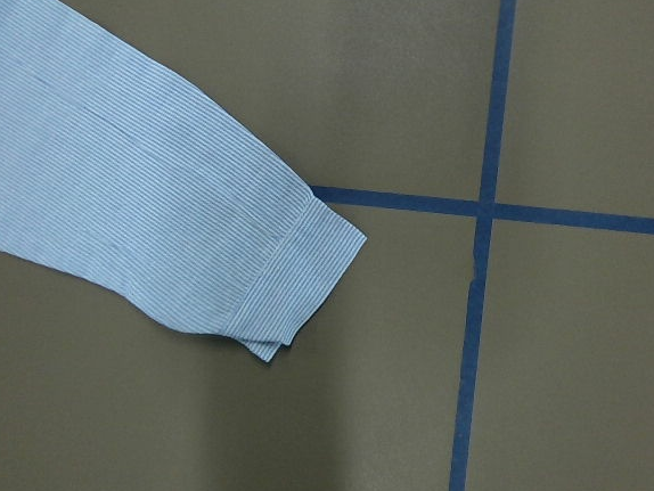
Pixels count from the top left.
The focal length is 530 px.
- need distance the point at <523, 399> to the point at <277, 451>
Answer in cm.
= 15.9
- how far away is the point at <67, 146> from the point at <213, 199>
Answer in cm.
= 10.6
- Report the depth value at the point at <242, 426>. Answer in cm.
= 34.1
- depth from camera for the point at <277, 451>
Answer in cm.
= 33.9
- Tell me if the point at <78, 398> is beyond 20 centimetres from the camera.
= yes
- distance from camera to the point at <523, 399>, in cm?
= 32.7
- What's the camera depth reading for the point at <653, 482>, in cm?
= 32.0
